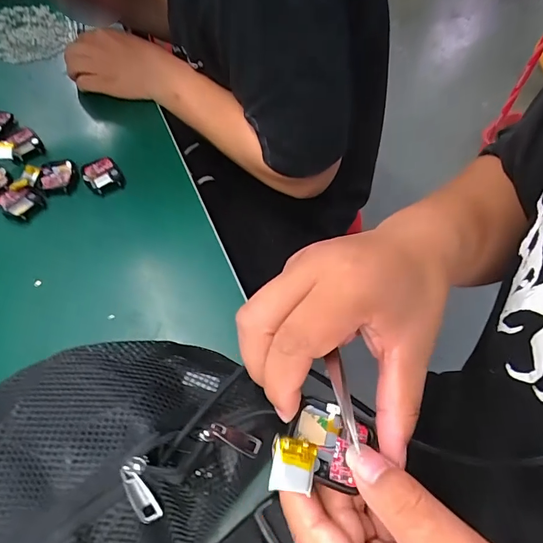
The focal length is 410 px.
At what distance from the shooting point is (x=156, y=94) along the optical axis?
52.9 cm

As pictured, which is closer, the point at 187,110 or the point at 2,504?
the point at 2,504

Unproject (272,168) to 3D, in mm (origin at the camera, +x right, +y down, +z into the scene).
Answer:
(1, -118, 476)

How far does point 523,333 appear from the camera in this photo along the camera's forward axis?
266 millimetres

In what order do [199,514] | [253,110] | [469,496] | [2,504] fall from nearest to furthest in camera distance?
1. [2,504]
2. [199,514]
3. [469,496]
4. [253,110]

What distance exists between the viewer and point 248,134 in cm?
46.3

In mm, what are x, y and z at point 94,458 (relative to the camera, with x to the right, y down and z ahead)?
(-101, 107, 237)

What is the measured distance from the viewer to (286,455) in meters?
0.181

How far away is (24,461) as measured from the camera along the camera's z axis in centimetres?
23.9

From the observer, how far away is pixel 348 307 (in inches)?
7.28

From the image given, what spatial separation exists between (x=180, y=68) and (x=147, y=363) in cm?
38.8

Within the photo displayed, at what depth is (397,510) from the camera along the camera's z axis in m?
0.165

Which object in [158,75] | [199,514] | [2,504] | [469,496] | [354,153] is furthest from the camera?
[354,153]

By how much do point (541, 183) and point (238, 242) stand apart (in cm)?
47.2

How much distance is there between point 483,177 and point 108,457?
1.139ft

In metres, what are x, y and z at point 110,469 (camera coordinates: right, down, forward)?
(-0.092, 0.113, 0.235)

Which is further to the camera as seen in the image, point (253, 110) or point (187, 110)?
point (187, 110)

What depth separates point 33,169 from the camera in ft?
1.516

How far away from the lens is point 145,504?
23.6 centimetres

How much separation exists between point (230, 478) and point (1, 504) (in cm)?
12.7

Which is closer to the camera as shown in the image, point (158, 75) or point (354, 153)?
point (158, 75)

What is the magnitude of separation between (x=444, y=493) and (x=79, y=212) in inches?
16.95

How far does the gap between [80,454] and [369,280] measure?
0.630 feet
